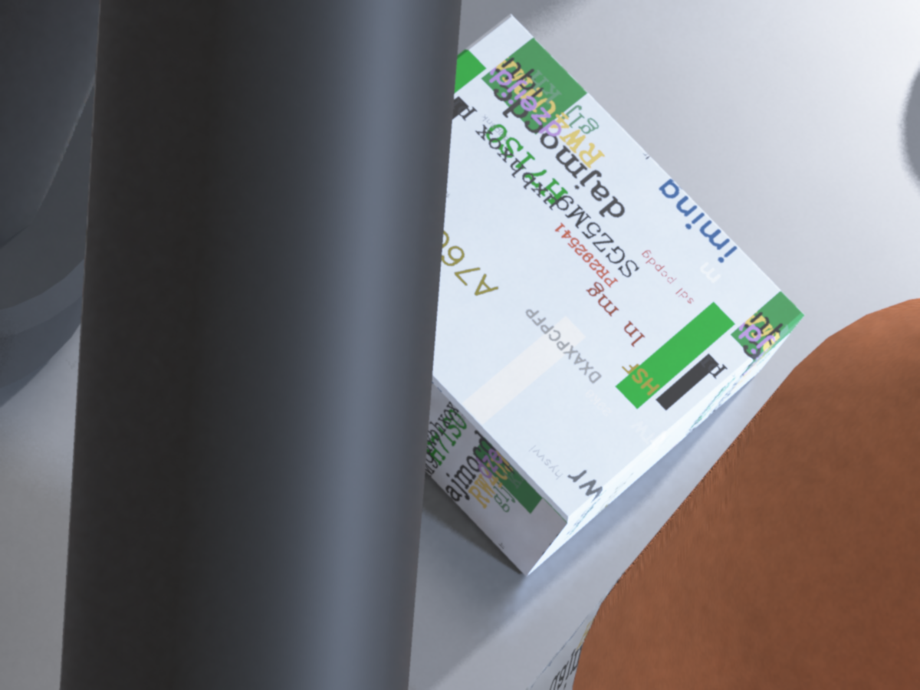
1. What's the distance from my viewpoint to the box at (573, 304)?
0.821 meters
2. Tell me the distance between the camera and the surface at (600, 456).
0.808 meters
3. Tell me the distance from the viewpoint to the surface at (512, 43).
0.844 meters
